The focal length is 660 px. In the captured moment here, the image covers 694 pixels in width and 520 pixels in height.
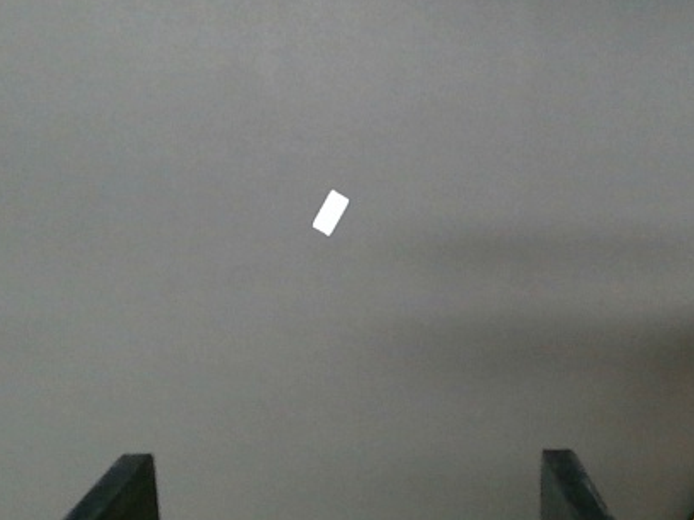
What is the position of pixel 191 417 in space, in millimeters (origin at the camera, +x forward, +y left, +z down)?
(631, 144, 147)

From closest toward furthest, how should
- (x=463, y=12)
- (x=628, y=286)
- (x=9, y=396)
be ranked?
(x=463, y=12) → (x=628, y=286) → (x=9, y=396)

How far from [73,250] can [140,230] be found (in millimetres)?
62

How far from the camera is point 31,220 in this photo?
0.581 m

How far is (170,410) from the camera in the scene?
0.630m

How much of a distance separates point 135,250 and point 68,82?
14.7 cm

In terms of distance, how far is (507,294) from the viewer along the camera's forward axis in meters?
0.577

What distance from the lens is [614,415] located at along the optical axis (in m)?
0.609

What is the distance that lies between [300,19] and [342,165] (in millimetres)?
121

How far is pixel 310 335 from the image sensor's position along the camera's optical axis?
599mm

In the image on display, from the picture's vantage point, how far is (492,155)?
0.542 metres

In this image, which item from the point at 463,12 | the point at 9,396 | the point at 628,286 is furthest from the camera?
the point at 9,396

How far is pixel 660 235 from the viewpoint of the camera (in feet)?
1.810

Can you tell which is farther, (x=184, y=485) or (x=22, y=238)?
(x=184, y=485)

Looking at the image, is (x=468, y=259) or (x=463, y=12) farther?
(x=468, y=259)

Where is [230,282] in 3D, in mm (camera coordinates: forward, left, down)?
(589, 101, 20)

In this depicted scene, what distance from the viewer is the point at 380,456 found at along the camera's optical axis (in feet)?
2.076

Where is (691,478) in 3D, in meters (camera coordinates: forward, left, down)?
(0.625, -0.337, 0.214)

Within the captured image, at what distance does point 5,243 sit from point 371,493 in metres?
0.404

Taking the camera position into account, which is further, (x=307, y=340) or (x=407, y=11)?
(x=307, y=340)

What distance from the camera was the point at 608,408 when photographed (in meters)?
0.607

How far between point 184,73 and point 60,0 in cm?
10.9

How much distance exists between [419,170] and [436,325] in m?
0.140
